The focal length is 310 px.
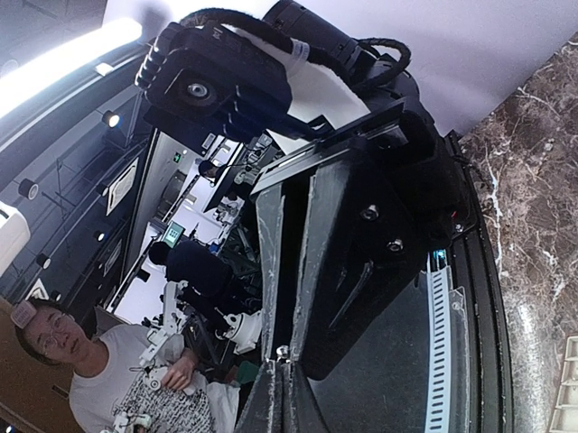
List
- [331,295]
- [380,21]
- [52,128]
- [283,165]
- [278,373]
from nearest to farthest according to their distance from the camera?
1. [278,373]
2. [331,295]
3. [283,165]
4. [380,21]
5. [52,128]

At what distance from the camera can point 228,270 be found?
2.800 meters

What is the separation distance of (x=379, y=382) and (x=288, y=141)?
45.5cm

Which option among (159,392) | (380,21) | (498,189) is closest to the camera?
(498,189)

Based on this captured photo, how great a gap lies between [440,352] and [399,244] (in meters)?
0.359

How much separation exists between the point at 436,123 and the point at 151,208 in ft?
16.158

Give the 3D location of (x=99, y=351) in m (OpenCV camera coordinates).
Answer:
(-0.558, 0.415, 0.783)

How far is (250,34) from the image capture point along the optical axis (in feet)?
0.337

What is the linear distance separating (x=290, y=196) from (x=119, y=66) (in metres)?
0.653

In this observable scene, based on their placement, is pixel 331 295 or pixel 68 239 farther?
pixel 68 239

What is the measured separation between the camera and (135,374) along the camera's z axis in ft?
2.615

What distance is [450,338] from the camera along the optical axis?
1.222 ft

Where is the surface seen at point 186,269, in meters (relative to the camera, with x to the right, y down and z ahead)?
(-0.830, 0.461, 2.623)

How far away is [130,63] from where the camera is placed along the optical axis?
23.68 inches

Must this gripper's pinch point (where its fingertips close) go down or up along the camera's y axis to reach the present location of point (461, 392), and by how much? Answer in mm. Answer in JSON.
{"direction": "down", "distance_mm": 171}

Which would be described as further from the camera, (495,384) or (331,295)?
(495,384)

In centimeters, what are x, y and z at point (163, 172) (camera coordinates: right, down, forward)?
(-195.8, -74.4, 491.7)

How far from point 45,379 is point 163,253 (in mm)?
1685

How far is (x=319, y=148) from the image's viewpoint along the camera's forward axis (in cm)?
13.6

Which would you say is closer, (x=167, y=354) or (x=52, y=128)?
(x=167, y=354)

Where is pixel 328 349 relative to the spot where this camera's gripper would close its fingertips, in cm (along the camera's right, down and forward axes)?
(1.7, -0.4, 1.1)

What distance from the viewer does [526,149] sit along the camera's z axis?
40.0cm

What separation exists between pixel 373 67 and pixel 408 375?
1.393 ft

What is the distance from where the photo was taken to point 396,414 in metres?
0.370

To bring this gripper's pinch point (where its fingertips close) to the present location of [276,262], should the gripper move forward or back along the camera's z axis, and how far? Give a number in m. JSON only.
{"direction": "forward", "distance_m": 0.026}

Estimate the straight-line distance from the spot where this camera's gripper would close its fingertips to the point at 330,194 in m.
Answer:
0.065

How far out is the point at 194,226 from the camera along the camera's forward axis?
3663 millimetres
